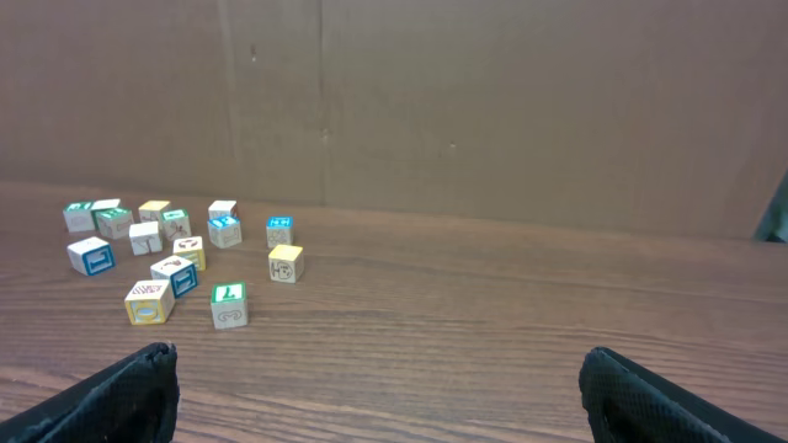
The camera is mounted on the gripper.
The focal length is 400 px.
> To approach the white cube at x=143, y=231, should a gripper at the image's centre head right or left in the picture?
left
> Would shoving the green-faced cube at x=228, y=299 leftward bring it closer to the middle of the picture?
no
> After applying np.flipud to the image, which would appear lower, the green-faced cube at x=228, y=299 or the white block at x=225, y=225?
the white block
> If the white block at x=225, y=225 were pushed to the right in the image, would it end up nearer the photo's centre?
yes
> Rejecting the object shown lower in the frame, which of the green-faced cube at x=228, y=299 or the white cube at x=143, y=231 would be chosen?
the white cube
